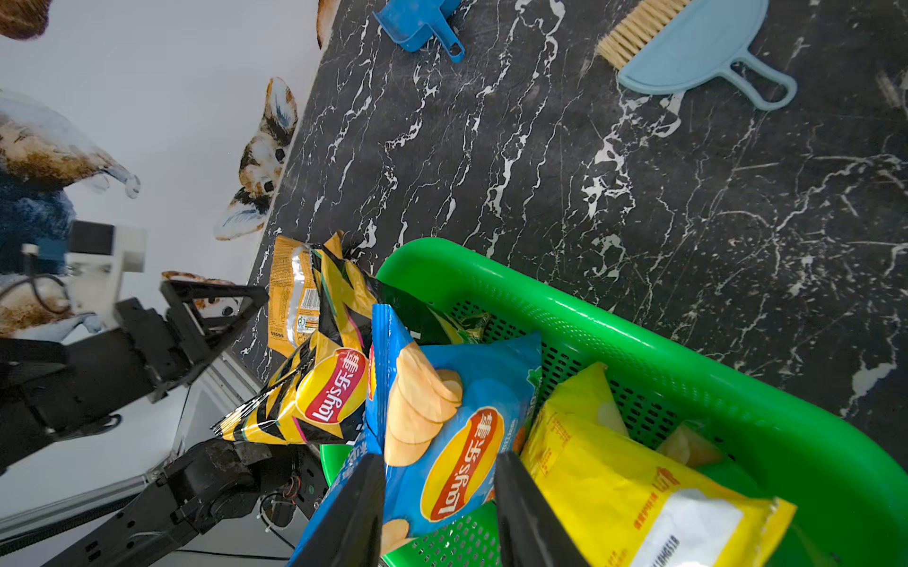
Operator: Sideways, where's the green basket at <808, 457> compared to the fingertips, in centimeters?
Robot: Right by 21.2 cm.
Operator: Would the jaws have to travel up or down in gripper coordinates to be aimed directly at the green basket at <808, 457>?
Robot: Down.
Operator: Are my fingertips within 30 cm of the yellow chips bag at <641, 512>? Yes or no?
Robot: Yes.
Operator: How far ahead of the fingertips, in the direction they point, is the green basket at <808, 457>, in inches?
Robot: Around 2.4 in.
